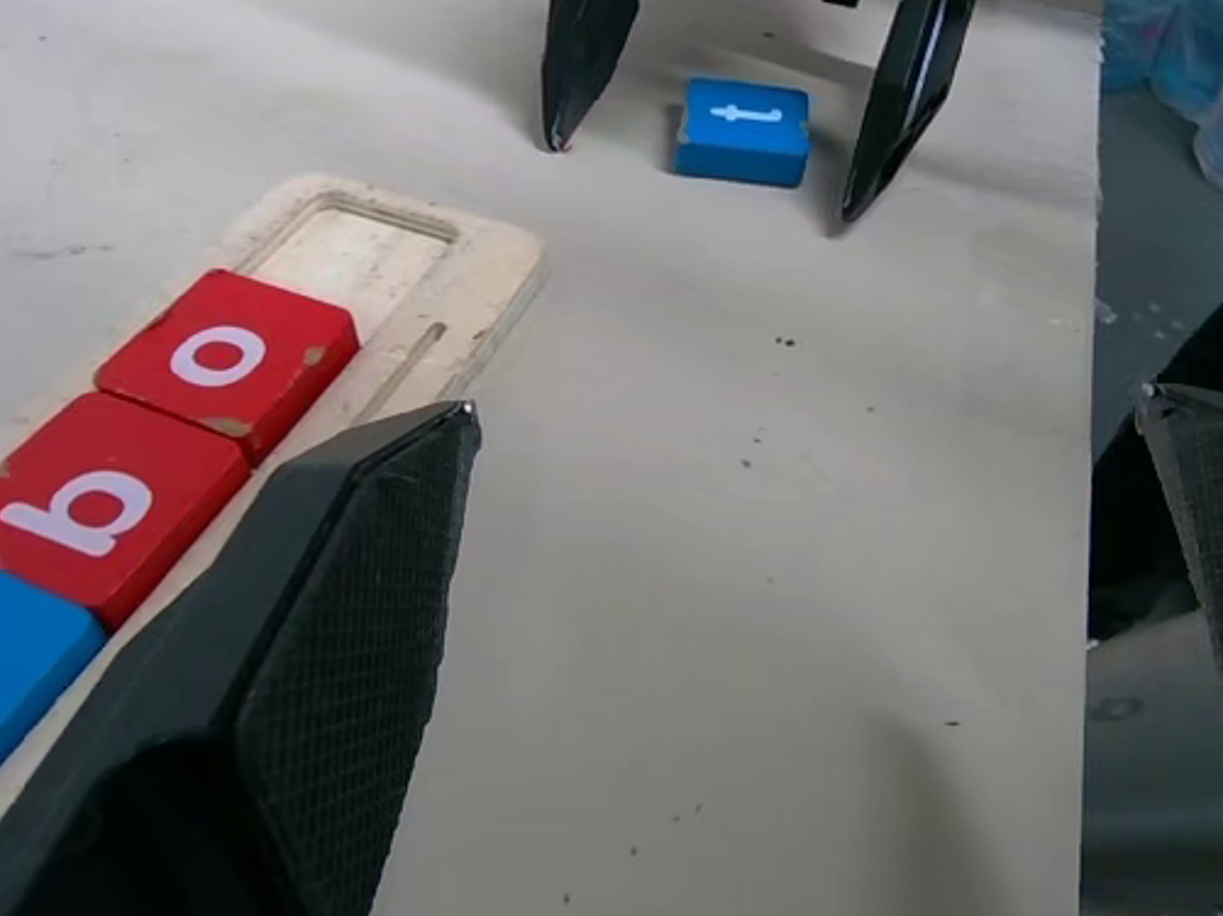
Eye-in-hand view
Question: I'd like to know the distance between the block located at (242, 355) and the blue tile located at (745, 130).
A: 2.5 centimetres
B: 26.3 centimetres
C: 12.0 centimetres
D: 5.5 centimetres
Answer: C

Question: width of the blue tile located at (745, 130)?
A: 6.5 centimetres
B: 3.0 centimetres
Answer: B

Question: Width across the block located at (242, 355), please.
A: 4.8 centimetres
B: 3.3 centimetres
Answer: B

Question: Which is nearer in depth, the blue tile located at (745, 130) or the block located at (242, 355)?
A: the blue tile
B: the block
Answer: B

